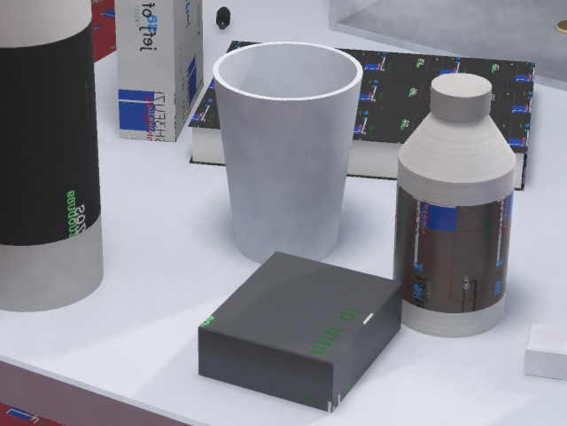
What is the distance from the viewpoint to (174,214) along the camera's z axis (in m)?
0.985

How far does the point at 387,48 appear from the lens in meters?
1.215

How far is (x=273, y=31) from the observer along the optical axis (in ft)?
4.074

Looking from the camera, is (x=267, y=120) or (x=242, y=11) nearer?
(x=267, y=120)

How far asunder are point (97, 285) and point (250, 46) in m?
0.157

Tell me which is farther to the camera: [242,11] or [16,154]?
[242,11]

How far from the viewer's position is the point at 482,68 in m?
1.116

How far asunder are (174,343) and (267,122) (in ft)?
0.411

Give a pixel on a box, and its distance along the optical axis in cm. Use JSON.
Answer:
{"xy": [300, 330], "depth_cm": 81.7}

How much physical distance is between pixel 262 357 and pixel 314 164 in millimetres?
131

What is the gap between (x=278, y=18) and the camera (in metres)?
1.266

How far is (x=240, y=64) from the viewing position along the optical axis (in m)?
0.932

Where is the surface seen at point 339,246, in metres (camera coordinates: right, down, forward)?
(0.032, 0.019, 0.952)

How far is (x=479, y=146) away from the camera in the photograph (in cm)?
82.8

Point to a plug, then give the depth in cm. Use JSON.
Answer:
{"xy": [223, 18], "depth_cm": 124.4}

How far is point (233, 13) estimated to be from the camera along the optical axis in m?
1.273

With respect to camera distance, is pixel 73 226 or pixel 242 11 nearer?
pixel 73 226

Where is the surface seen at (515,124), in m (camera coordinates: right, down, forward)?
(0.143, -0.055, 1.038)

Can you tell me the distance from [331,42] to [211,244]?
1.036ft
